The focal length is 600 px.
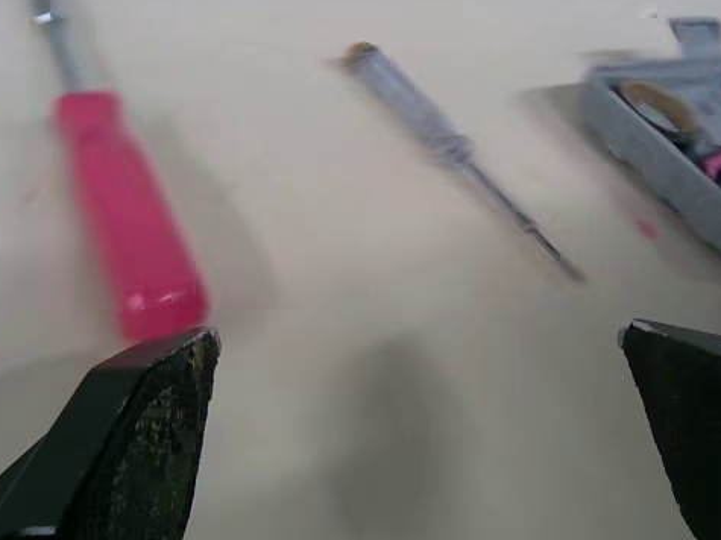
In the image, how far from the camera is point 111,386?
70 mm

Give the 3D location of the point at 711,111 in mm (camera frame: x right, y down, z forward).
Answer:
(165, -75, 278)

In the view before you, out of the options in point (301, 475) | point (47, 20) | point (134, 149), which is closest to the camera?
point (301, 475)

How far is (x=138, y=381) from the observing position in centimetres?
7.0

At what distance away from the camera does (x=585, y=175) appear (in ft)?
0.754

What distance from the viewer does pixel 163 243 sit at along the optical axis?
0.442 ft

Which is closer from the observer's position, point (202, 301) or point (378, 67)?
point (202, 301)

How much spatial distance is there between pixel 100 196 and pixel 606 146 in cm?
19.9

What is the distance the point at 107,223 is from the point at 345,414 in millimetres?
69

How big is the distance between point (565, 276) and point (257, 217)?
0.095 meters

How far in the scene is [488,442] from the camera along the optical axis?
0.135m

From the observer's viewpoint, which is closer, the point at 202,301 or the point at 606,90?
the point at 202,301

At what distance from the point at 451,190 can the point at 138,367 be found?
14.3cm

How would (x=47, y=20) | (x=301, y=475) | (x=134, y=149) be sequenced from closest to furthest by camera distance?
(x=301, y=475) < (x=134, y=149) < (x=47, y=20)

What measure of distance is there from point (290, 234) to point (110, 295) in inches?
1.98

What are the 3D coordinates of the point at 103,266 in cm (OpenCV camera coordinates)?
(-6.1, -0.1, 14.3)

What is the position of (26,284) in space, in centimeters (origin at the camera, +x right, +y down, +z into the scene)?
(-7.4, 0.3, 13.3)

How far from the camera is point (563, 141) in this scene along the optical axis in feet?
0.797

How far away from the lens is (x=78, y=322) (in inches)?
5.12

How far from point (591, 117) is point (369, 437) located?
7.25 inches

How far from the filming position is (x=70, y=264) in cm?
14.0

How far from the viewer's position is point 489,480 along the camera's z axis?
0.423 feet

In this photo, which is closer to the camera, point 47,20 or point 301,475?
point 301,475
